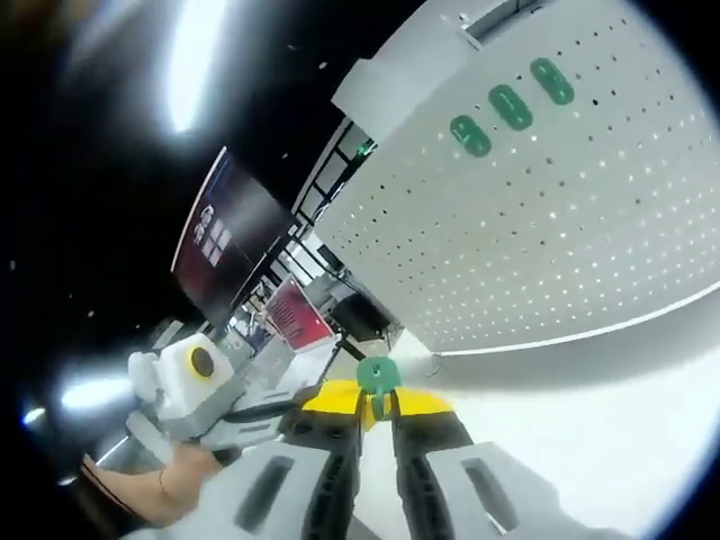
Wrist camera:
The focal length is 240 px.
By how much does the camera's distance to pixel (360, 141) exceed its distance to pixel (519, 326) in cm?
321.1

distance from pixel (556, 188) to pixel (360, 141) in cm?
402.0

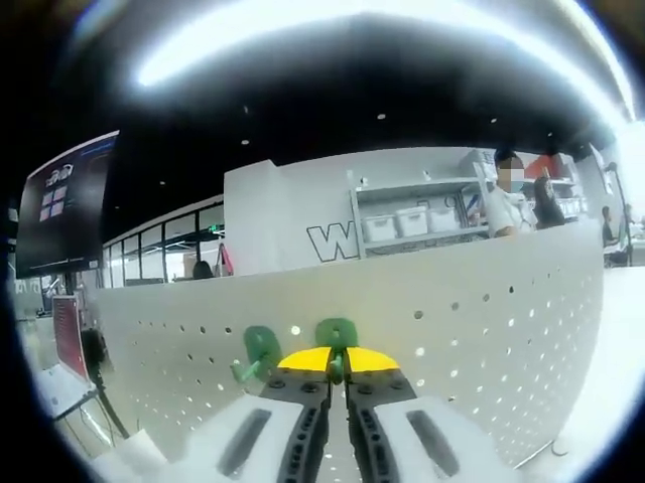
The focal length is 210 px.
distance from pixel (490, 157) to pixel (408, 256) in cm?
316.5

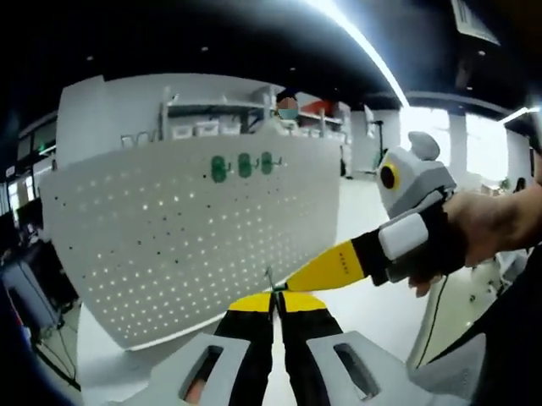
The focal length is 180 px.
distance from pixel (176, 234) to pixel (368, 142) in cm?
536.7

